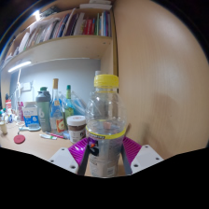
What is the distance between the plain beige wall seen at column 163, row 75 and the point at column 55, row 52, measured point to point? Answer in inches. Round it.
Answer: roughly 21 inches
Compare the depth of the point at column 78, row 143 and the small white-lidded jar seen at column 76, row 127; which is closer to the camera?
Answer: the point at column 78, row 143
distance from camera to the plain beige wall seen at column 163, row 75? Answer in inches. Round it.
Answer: roughly 5 inches
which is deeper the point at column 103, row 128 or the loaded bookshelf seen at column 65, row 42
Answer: the loaded bookshelf seen at column 65, row 42
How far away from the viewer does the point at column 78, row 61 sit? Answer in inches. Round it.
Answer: roughly 24 inches
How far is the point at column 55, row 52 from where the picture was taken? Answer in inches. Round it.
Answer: roughly 14 inches
